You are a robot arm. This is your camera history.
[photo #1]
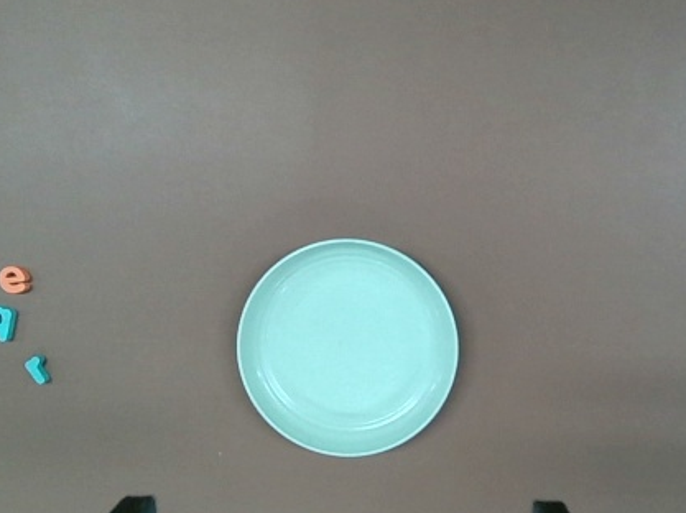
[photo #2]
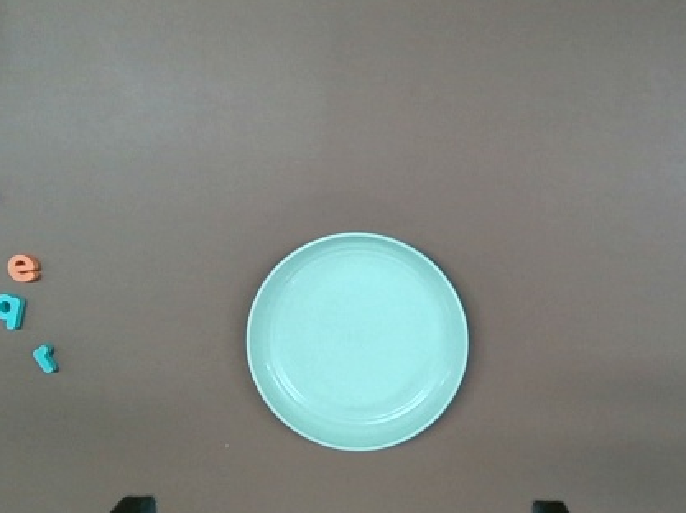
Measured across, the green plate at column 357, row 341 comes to 20 cm.
